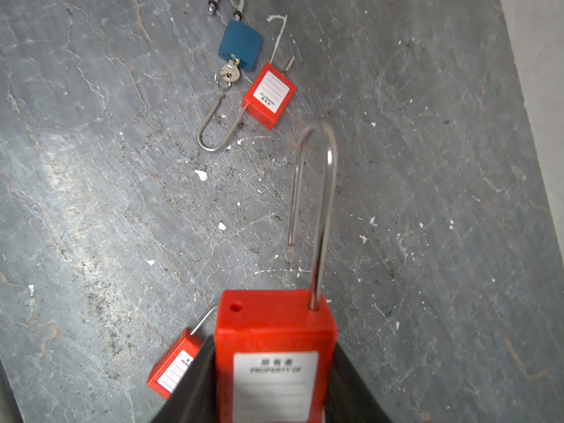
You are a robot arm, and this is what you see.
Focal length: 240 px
Operator: What's the camera's distance to the red padlock at column 273, row 322? Give it in cm.
Robot: about 7.6 centimetres
Operator: Is the ringed key at column 228, row 75 less than 10 centimetres from the camera?
Robot: no
Operator: What's the z-distance of the point at column 236, row 327 from the camera? Give it in cm.
Robot: about 7.3 centimetres
Operator: I need to know: is the blue padlock at column 240, row 44 over 12 centimetres from the camera?
Robot: yes
Operator: how far away is the point at column 27, row 395 from the camera in this shot
Give it in cm.
Robot: about 18.3 centimetres
Operator: Figure out whether the point at column 212, row 44 or the point at column 414, row 310 is nearer the camera.
Robot: the point at column 212, row 44
Operator: Camera distance of the point at column 470, row 91? Give it in cm.
Robot: about 35.9 centimetres
